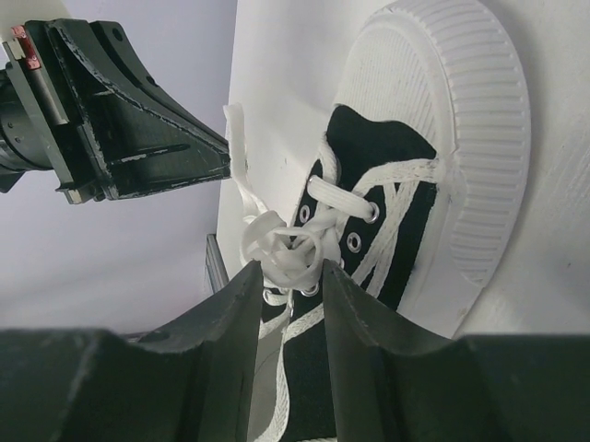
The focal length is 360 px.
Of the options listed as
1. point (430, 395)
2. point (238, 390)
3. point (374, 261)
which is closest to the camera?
point (430, 395)

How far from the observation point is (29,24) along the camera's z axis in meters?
0.18

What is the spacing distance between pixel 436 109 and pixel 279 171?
0.834 feet

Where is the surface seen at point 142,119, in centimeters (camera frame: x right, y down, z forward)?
(-9.0, -6.2, 20.8)

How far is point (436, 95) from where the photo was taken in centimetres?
11.7

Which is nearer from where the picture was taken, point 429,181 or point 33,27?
point 429,181

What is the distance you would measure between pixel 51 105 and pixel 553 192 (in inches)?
9.26

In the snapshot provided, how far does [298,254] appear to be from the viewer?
6.12 inches

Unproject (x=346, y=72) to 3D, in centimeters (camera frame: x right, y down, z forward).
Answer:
(2.3, -7.0, 16.4)

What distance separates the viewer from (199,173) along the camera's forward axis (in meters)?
0.22

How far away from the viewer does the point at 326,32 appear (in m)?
0.26

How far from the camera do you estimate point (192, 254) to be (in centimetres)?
80.7

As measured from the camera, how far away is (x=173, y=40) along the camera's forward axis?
56.0 cm

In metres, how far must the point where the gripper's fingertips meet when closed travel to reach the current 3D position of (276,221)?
0.03

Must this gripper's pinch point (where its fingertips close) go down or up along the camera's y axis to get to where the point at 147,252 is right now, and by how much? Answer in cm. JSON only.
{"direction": "down", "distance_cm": 4.0}

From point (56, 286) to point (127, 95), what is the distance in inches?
27.01

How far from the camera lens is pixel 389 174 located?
131 millimetres

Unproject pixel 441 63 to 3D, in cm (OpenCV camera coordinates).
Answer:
(4.7, -5.3, 11.7)

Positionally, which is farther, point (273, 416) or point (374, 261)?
point (273, 416)

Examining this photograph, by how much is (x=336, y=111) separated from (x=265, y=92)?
0.25m

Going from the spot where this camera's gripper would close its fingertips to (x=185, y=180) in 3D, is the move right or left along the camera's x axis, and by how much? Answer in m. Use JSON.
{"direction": "left", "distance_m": 0.067}

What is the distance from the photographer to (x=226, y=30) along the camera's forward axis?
1.893 ft

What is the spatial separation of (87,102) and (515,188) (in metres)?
0.21

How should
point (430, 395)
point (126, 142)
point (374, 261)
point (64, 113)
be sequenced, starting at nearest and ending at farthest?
point (430, 395) < point (374, 261) < point (64, 113) < point (126, 142)

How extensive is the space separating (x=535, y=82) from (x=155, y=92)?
19.6 centimetres

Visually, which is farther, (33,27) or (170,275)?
(170,275)

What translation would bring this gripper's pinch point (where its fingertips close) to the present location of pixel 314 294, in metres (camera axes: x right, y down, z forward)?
(0.009, 0.012, 0.004)
